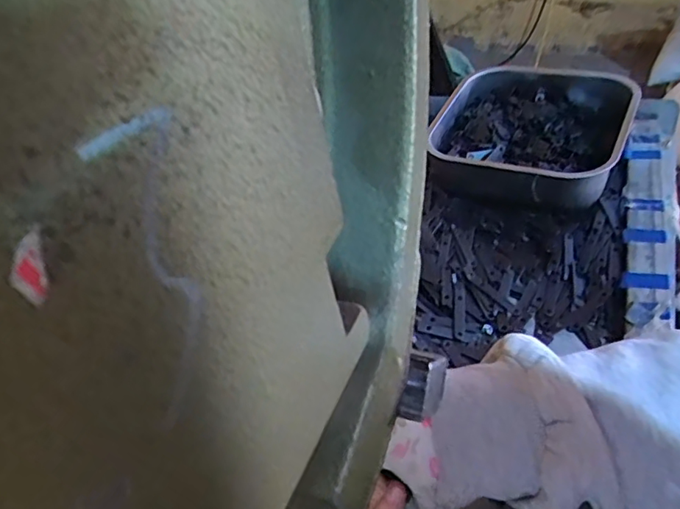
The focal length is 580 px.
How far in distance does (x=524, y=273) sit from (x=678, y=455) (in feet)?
0.74

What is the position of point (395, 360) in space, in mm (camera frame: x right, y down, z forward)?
(18, 34, 183)

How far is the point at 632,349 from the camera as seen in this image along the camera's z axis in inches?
13.07

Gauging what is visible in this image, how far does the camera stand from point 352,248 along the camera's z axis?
0.18 meters

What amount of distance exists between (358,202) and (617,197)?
43.8 cm

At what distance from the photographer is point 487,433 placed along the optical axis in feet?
0.97

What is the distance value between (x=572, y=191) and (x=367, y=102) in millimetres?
386

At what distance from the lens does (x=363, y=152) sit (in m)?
0.18

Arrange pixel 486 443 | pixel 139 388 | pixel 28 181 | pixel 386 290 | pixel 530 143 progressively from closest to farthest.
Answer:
pixel 28 181, pixel 139 388, pixel 386 290, pixel 486 443, pixel 530 143

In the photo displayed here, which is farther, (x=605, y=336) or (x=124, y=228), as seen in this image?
(x=605, y=336)

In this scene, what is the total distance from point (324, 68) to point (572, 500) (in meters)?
0.25

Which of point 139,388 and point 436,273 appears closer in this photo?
point 139,388

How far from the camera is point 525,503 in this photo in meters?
0.31

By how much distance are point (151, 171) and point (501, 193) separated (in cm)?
50.4

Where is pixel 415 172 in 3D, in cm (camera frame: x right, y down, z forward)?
(2.3, -2.5, 17.6)

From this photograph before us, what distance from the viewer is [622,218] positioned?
51.2cm

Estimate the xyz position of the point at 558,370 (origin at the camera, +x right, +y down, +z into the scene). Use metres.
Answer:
(0.114, 0.061, 0.303)

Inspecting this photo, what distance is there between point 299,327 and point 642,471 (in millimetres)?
254

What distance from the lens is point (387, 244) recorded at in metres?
0.18

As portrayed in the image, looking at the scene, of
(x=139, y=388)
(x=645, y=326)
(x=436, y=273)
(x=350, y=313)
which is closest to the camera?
(x=139, y=388)

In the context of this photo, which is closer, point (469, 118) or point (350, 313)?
point (350, 313)

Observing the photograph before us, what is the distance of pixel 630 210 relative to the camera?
1.668 ft

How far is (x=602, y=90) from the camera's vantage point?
605 mm
